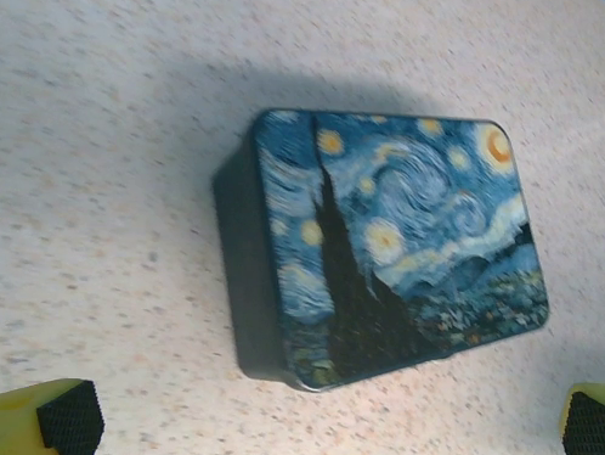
[INFO] depth offset the spot at pixel (x=401, y=11) relative to the spot at pixel (x=354, y=285): 171 millimeters
[INFO] the spot at pixel (x=233, y=234) camera distance: 245 millimeters
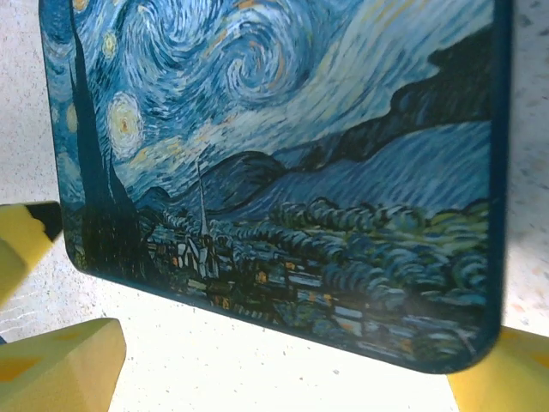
[INFO] depth offset the spot at pixel (x=316, y=330) relative to the spot at pixel (x=442, y=83): 23 millimeters
[INFO] the spot at pixel (x=512, y=225) camera distance: 117 millimeters
